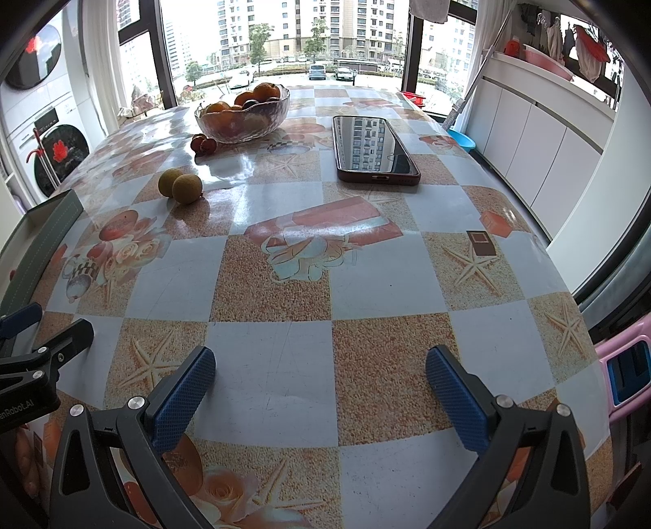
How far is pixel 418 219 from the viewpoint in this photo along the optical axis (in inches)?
6.59

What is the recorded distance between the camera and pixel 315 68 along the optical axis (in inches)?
91.16

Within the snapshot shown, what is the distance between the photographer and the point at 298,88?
426mm

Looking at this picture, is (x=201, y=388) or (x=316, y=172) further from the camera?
(x=316, y=172)

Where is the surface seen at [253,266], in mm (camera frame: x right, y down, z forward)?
(-39, -7, 144)

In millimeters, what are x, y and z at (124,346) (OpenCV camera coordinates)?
(-115, 40, 111)

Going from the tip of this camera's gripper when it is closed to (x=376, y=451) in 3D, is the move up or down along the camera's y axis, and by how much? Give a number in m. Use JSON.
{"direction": "down", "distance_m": 0.036}

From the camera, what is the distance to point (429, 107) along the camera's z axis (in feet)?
4.69

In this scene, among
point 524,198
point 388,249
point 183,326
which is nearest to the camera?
point 183,326

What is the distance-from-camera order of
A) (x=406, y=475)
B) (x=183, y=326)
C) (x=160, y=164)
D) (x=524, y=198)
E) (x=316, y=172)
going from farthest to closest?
(x=524, y=198), (x=160, y=164), (x=316, y=172), (x=183, y=326), (x=406, y=475)

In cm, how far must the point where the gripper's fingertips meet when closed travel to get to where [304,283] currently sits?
3.5

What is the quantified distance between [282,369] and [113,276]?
0.15m

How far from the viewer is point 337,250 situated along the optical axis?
150 mm

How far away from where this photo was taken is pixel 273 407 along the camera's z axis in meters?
0.10

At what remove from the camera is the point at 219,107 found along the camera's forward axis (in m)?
0.22

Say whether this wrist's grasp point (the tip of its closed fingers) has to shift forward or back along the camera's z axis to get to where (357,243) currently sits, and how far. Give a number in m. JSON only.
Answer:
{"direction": "forward", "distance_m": 0.024}

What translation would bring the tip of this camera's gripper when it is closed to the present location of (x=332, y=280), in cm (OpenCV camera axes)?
(0.6, -3.6, 0.8)

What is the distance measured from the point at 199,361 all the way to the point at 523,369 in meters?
0.17

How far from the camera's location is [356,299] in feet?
0.43

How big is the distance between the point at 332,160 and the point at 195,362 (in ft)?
0.68

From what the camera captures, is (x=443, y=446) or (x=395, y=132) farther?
(x=395, y=132)

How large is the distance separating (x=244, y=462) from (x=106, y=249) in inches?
7.88

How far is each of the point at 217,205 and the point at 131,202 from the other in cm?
11.6

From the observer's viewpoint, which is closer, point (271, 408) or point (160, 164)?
point (271, 408)

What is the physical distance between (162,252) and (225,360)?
0.10m

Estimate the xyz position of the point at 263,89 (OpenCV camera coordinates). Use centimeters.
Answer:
(-7.1, -24.0, 24.5)

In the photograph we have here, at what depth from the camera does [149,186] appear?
0.692 feet
